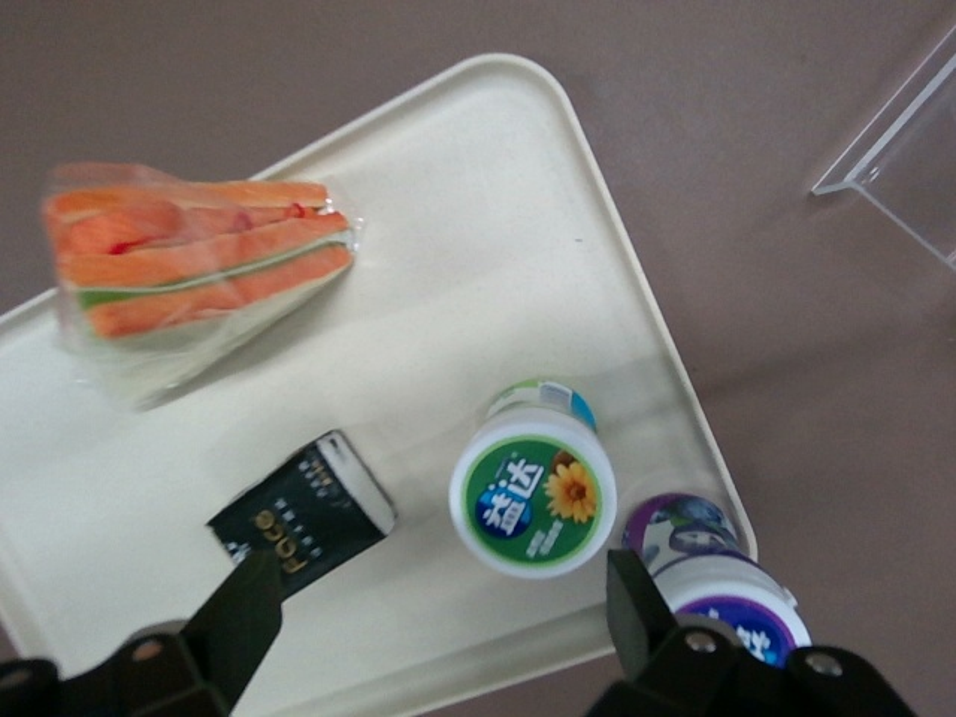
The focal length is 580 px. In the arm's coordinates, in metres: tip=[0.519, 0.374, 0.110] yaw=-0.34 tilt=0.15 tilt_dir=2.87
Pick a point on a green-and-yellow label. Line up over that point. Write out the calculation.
Green-and-yellow label: at (534, 492)
Spot straight below the gripper: (470, 510)
Offset right in the image ≈ 0.020 m
Offset up in the image ≈ 0.006 m
Image right, in the arm's axes = (cos(yaw), sin(yaw)) = (cos(-0.34), sin(-0.34)) = (0.943, -0.333)
Image up, in the arm's axes = (-sin(yaw), cos(yaw)) = (0.333, 0.943)
Move = offset right × image right + offset up × image up = 0.020 × (0.943, -0.333) + 0.006 × (0.333, 0.943) = (0.021, -0.001) m
Target = tip + move = (0.519, 0.374) + (0.021, -0.001) = (0.540, 0.373) m
Distance to move = √(0.021² + (-0.001)²) = 0.021 m
Lined up to begin with (within 0.02 m)? 0.021 ≥ 0.02, so no
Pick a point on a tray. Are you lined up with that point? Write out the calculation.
Tray: at (448, 256)
Spot straight below the gripper: (470, 510)
Offset right in the image ≈ -0.023 m
Offset up in the image ≈ 0.084 m
Image right, in the arm's axes = (cos(yaw), sin(yaw)) = (cos(-0.34), sin(-0.34)) = (0.943, -0.333)
Image up, in the arm's axes = (-sin(yaw), cos(yaw)) = (0.333, 0.943)
Move = offset right × image right + offset up × image up = -0.023 × (0.943, -0.333) + 0.084 × (0.333, 0.943) = (0.006, 0.087) m
Target = tip + move = (0.519, 0.374) + (0.006, 0.087) = (0.525, 0.461) m
Distance to move = √(0.006² + 0.087²) = 0.087 m
Lined up (within 0.02 m)? 0.087 ≥ 0.02, so no
